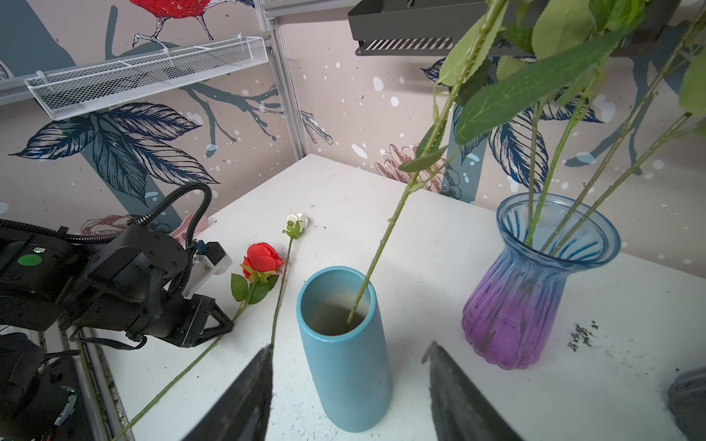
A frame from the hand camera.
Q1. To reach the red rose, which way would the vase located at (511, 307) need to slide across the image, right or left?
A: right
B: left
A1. B

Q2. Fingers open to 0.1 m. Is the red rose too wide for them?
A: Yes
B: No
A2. B

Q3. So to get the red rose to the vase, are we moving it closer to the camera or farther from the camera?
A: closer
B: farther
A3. A

